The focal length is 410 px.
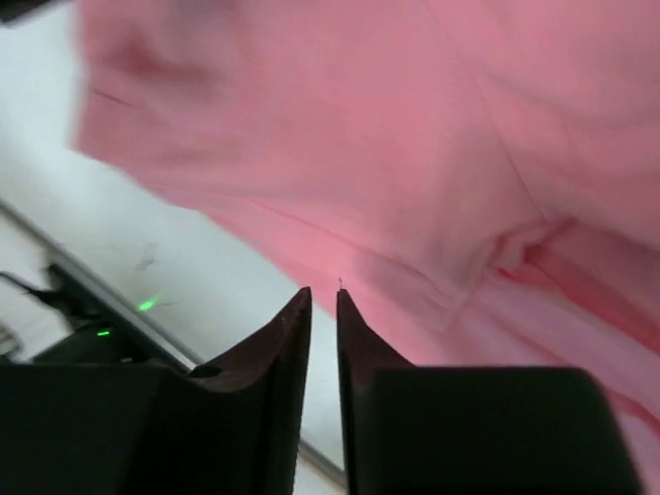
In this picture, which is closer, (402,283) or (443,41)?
(443,41)

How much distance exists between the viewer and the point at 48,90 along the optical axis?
261 mm

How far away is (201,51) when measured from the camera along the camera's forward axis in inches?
6.97

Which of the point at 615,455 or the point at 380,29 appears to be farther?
the point at 380,29

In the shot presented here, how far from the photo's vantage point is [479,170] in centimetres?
14.1

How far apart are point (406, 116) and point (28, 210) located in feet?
1.269

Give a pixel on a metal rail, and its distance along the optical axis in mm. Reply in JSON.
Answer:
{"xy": [93, 278], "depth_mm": 361}

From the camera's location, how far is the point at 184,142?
0.662 feet

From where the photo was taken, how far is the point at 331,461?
0.290m

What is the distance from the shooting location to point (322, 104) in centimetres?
15.8

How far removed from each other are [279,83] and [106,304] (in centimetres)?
29.2

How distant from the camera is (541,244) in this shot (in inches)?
5.52

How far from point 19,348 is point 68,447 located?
2.287ft

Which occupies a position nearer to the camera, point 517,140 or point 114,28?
point 517,140

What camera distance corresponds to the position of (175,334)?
0.328 metres

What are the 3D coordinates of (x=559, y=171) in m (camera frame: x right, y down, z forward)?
(0.070, -0.023, 0.127)

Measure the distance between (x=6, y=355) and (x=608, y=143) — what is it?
28.03 inches

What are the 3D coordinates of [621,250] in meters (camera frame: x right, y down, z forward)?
(0.090, 0.002, 0.128)
